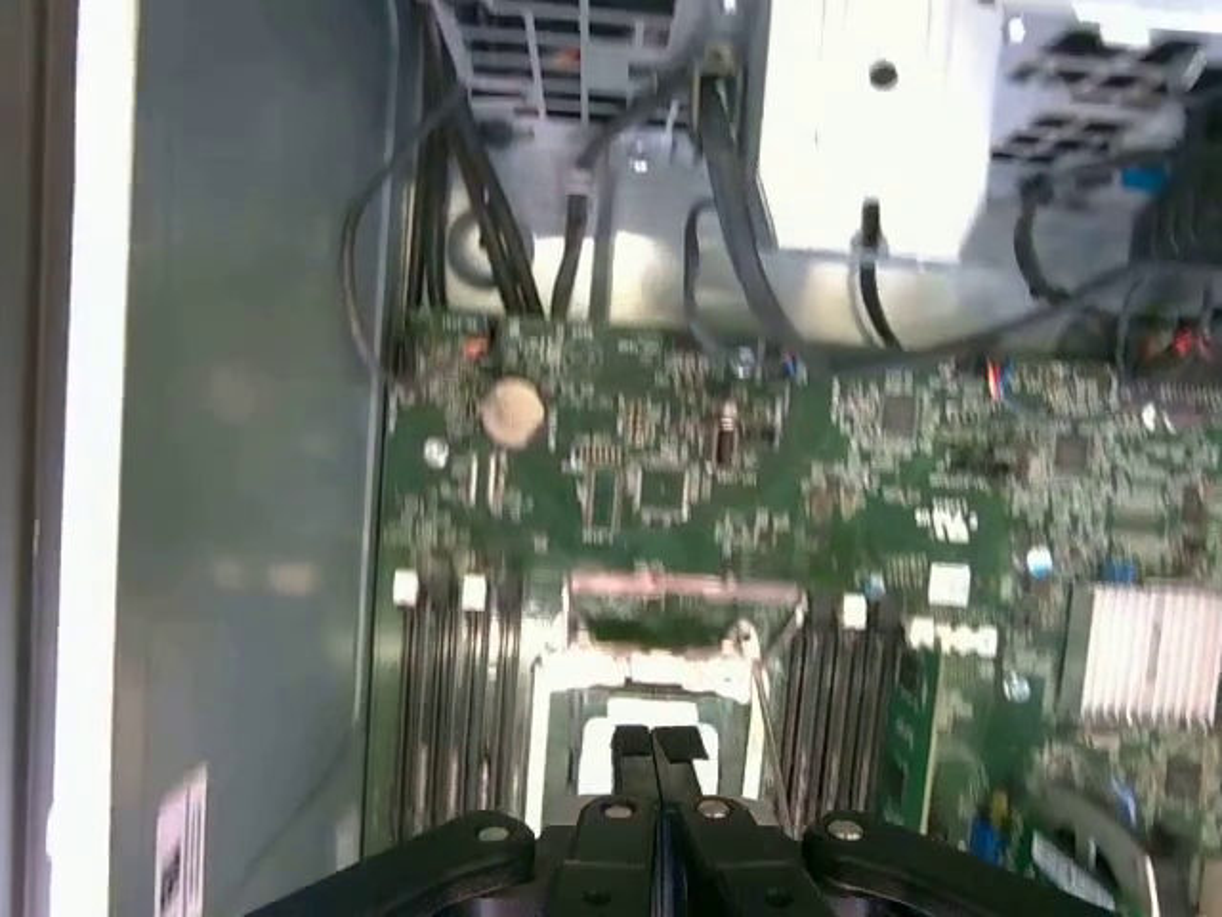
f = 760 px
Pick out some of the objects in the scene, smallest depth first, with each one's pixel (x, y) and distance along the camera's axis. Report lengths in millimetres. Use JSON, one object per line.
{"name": "black cable", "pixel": [871, 230], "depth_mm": 161}
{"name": "black cable", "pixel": [728, 178], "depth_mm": 166}
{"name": "black cable", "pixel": [669, 85], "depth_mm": 205}
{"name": "black cable", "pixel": [401, 153], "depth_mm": 212}
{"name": "black cable", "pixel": [1037, 193], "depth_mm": 240}
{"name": "black memory slot", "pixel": [440, 618], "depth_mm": 241}
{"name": "silver heat sink", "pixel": [1138, 654], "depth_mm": 243}
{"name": "black memory slot", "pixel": [419, 665], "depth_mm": 244}
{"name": "black memory slot", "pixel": [829, 654], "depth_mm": 245}
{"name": "black memory slot", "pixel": [447, 736], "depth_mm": 246}
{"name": "black memory slot", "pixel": [797, 686], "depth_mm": 246}
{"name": "black memory slot", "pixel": [400, 788], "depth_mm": 247}
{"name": "green circuit board", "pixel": [938, 495], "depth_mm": 247}
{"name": "black memory slot", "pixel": [506, 744], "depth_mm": 247}
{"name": "black memory slot", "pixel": [476, 797], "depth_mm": 248}
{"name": "black memory slot", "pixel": [863, 753], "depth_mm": 249}

